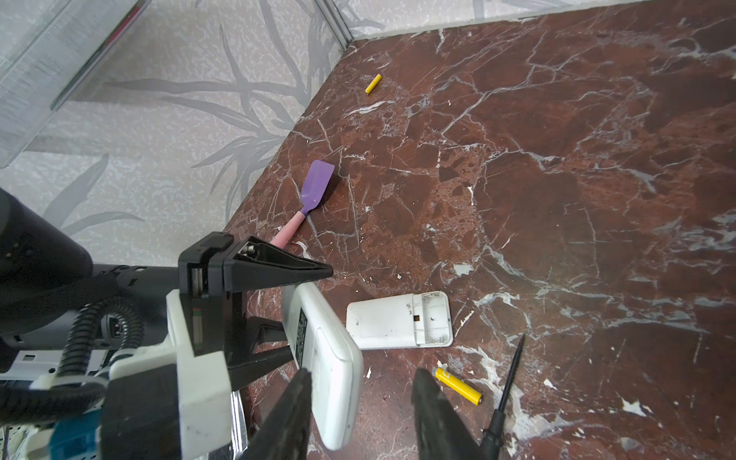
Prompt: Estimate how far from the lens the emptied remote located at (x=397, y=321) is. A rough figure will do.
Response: It's 293 mm away.

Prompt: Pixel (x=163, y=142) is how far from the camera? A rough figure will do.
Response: The camera is 584 mm from pixel (x=163, y=142).

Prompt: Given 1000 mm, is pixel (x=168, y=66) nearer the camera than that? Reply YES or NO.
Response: YES.

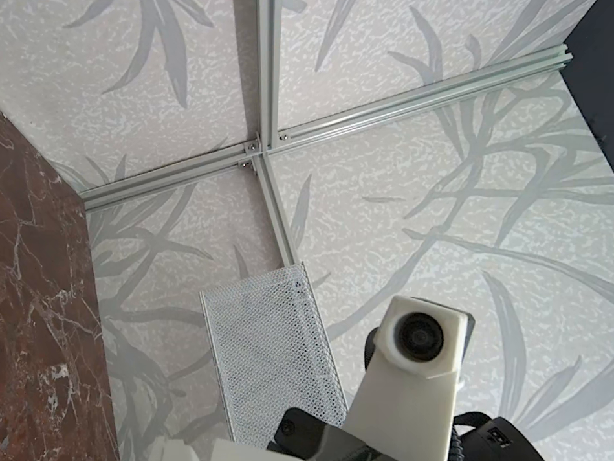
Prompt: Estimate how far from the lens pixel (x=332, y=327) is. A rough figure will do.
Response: It's 804 mm away.

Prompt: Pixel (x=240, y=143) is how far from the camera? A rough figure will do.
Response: The camera is 883 mm from pixel (x=240, y=143).

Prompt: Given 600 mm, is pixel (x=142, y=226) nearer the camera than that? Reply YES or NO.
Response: NO.

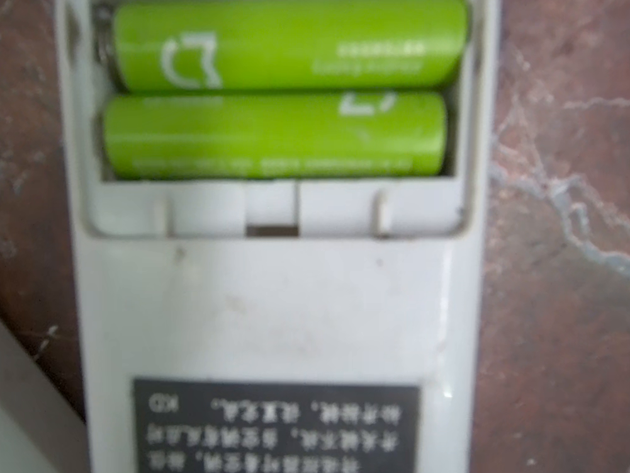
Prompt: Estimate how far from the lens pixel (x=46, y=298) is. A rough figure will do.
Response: It's 78 mm away.

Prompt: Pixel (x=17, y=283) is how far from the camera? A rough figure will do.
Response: The camera is 77 mm from pixel (x=17, y=283).

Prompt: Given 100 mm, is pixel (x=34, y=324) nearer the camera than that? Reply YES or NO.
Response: YES.

